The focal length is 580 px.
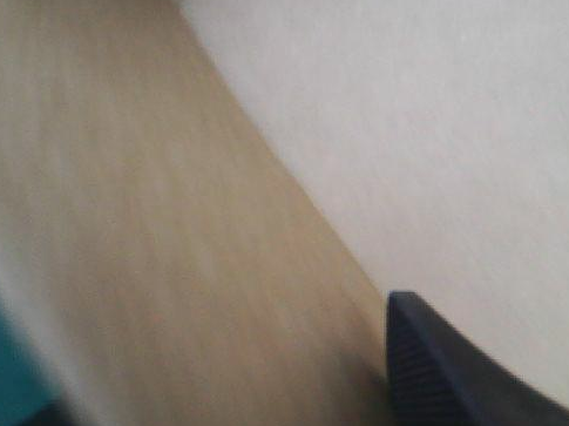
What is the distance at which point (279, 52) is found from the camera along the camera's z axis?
0.513 feet

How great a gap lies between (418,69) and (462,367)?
92 mm

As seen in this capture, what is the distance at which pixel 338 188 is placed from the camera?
16.4cm

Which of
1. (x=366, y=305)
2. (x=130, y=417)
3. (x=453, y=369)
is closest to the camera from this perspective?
(x=130, y=417)

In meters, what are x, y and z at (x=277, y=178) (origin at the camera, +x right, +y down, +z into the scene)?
(-0.002, -0.009, 0.146)

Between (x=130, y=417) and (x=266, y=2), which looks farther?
(x=266, y=2)

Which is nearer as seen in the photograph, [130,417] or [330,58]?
[130,417]

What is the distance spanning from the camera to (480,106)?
6.16 inches

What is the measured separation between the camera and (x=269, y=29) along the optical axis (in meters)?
0.155

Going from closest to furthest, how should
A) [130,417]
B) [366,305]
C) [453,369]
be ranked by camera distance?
[130,417], [453,369], [366,305]

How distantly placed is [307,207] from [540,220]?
0.213ft

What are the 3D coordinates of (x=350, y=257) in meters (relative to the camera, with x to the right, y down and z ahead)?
(0.018, 0.012, 0.163)

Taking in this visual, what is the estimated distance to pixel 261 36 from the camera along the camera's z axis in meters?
0.156

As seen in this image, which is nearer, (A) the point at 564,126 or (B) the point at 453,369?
(B) the point at 453,369

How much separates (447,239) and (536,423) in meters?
0.095

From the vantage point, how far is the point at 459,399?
79 mm

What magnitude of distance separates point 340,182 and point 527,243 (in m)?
0.055

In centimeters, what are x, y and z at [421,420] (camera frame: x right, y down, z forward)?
(2.3, 3.4, 9.8)

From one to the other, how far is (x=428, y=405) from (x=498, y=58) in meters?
0.099

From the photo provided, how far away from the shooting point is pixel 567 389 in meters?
0.173

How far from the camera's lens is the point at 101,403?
6.5 centimetres

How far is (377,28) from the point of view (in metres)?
0.154

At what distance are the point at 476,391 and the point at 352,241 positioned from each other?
0.087 m
